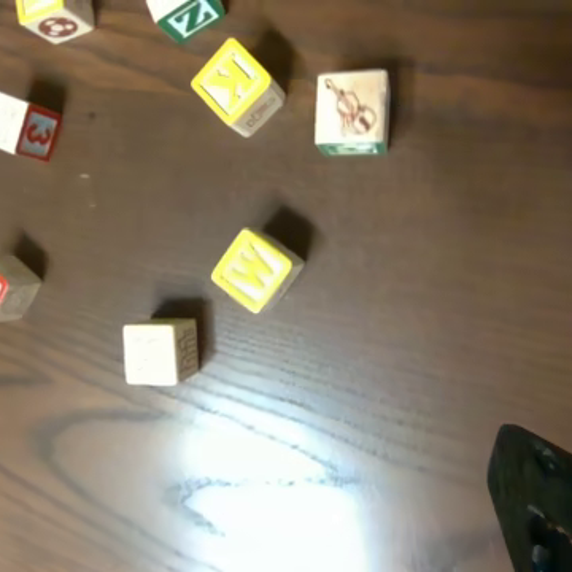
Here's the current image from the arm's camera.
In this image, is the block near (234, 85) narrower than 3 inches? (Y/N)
Y

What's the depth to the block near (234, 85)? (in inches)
~9.4 inches

